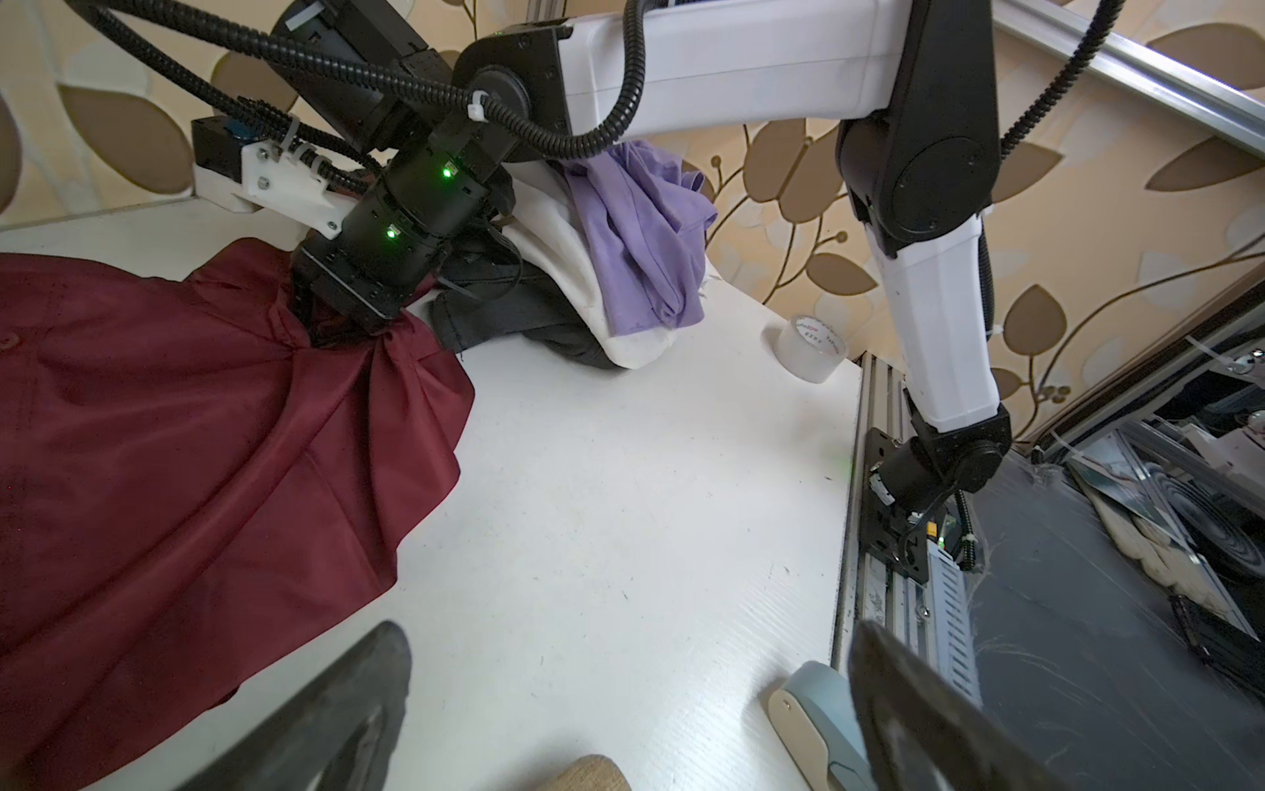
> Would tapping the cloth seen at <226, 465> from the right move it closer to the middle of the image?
no
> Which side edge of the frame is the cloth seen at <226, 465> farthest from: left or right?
right
